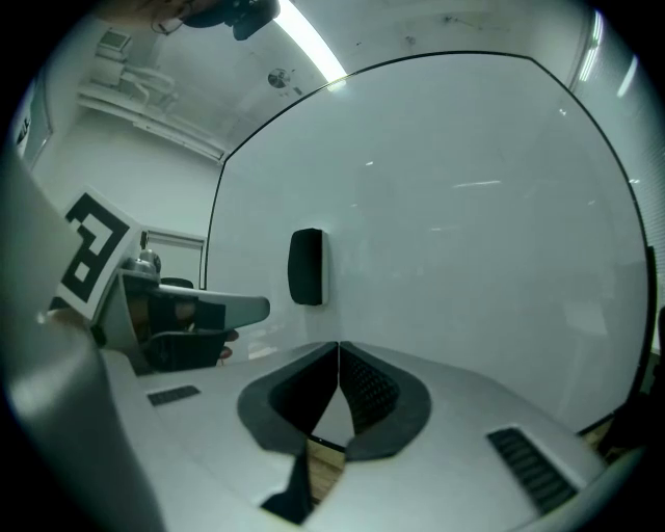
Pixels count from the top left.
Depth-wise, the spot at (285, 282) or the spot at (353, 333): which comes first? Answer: The spot at (353, 333).
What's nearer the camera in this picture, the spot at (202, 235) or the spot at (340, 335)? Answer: The spot at (340, 335).
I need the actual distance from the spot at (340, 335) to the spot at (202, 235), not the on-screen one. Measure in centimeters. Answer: 218.1 centimeters.
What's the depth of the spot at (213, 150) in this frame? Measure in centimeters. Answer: 132.5 centimeters.
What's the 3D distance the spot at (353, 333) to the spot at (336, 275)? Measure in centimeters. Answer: 8.3 centimeters.
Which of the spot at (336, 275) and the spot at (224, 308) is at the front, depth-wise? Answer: The spot at (224, 308).
